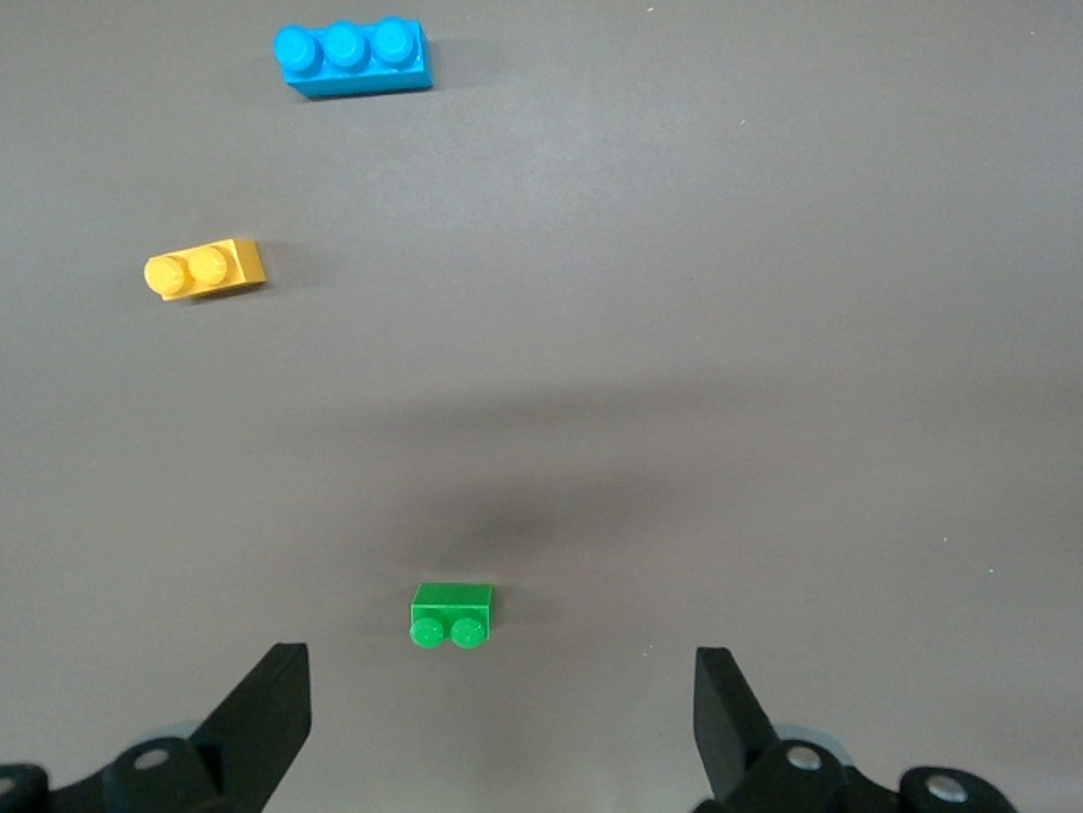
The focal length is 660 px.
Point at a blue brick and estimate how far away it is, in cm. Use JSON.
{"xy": [344, 58], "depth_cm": 42.1}
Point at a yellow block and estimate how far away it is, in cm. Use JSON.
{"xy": [227, 263], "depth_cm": 45.9}
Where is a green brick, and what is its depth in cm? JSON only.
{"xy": [445, 610], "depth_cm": 53.4}
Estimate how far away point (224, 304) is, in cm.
50.9
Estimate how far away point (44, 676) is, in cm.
59.4
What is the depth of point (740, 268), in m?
0.507
